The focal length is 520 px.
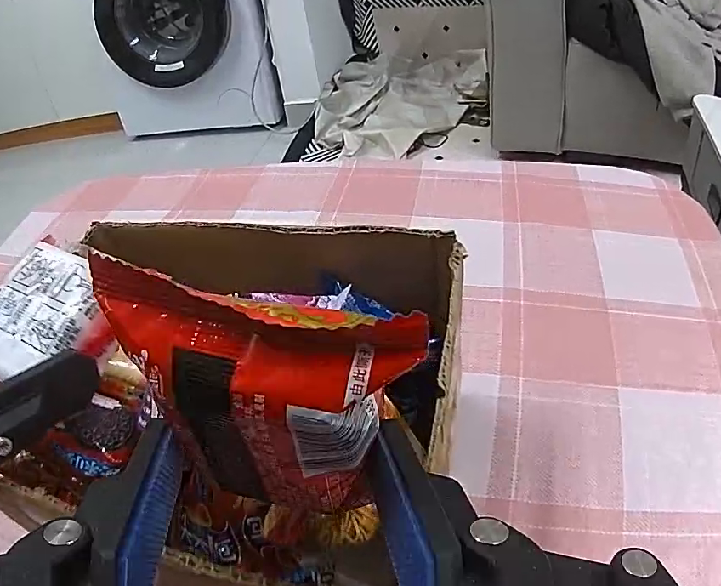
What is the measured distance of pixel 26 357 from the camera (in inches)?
6.53

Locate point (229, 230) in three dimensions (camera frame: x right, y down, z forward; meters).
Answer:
(-0.071, -0.034, 0.278)

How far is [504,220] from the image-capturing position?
464 mm

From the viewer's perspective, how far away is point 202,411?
10.2 centimetres

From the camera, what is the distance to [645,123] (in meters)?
1.358

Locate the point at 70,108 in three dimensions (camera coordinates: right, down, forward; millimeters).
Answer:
(-1342, -899, 2093)

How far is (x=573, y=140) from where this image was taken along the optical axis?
151.3 cm

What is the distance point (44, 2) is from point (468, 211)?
221.6 cm

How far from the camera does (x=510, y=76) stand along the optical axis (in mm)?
1437

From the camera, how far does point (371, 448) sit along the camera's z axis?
0.372ft

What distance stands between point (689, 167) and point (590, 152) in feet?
1.828

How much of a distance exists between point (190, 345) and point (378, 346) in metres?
0.037

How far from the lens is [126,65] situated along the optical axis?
178.8 cm

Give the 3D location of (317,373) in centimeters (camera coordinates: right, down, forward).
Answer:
(-0.8, 1.5, 9.5)

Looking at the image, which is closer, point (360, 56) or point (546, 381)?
point (546, 381)

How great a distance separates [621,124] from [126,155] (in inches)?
74.16

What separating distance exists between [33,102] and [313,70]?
1.442 meters

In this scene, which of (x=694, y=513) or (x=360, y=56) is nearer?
(x=694, y=513)

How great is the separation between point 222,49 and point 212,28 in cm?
10.0

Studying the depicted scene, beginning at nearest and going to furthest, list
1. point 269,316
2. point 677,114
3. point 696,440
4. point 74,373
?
point 269,316, point 74,373, point 696,440, point 677,114

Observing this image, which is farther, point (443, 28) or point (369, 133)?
point (443, 28)

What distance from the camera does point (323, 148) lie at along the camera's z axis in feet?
5.889

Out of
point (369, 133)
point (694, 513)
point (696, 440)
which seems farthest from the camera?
point (369, 133)
